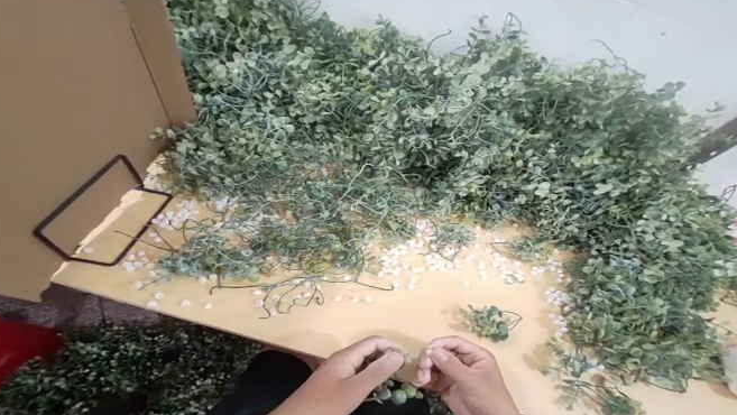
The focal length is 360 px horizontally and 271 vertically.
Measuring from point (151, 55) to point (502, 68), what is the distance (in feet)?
1.489

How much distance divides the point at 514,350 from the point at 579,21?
2.060ft

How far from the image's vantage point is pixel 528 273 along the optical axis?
54.0 cm

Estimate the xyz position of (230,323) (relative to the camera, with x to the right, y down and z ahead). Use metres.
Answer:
(-0.156, 0.175, 0.395)

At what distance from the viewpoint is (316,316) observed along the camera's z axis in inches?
16.52

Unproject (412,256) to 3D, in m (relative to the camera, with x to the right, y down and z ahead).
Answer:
(0.065, 0.097, 0.513)

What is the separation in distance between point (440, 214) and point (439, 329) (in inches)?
8.96

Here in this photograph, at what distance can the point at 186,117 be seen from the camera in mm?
516

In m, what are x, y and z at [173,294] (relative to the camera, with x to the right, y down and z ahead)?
(-0.227, 0.136, 0.413)

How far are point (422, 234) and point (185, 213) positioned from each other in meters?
0.338

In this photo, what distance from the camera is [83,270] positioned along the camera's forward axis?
0.416 meters

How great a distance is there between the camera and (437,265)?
511mm

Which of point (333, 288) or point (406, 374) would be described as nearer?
point (406, 374)

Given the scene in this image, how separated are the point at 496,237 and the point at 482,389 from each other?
12.51 inches

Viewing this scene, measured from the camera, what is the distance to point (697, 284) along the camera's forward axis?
1.739 ft

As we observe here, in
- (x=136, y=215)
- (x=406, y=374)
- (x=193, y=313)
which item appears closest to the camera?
(x=406, y=374)

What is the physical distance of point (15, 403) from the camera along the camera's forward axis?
31.68 inches

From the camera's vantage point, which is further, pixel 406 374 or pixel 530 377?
pixel 530 377

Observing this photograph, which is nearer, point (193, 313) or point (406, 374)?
point (406, 374)

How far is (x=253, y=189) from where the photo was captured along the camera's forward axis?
516 millimetres

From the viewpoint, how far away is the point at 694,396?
0.439m

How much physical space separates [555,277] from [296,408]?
1.476 ft

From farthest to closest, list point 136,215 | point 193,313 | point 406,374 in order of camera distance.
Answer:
point 136,215 → point 193,313 → point 406,374
